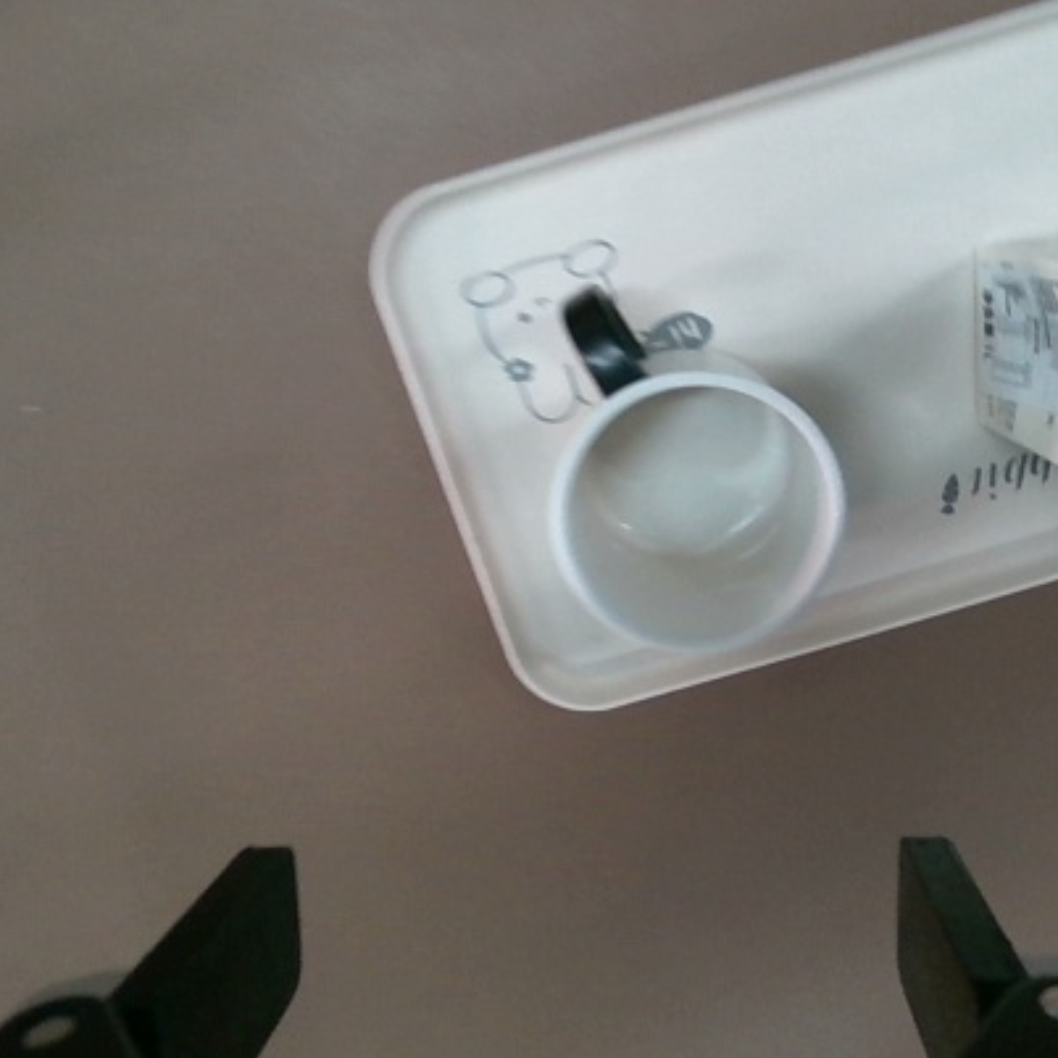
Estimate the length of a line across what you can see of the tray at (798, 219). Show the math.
Actual span ≈ 22.2 cm
Edges: (745, 94), (902, 621)
Span in the image = √((902 - 745)² + (621 - 94)²) = 550 px
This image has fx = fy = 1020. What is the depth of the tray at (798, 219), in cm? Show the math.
Distance from the camera = focal length · actual span / span in the image = 1020 · 22.2 / 550 = 41.2 cm
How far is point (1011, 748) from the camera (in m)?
0.46
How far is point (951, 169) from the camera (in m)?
0.39
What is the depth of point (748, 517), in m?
0.42
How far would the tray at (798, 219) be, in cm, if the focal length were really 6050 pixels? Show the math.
Distance from the camera = focal length · actual span / span in the image = 6050 · 22.2 / 550 = 244.2 cm
